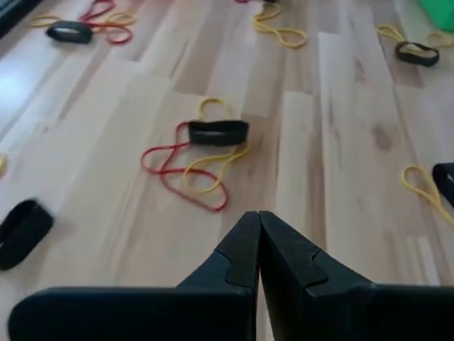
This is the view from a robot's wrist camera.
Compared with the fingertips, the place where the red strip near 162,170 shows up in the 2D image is higher.
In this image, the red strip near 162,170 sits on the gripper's left.
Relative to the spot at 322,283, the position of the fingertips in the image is higher.
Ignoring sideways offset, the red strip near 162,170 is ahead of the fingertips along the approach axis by 16.9cm.
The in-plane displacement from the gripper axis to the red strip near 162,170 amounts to 7.6cm left and 3.9cm down.
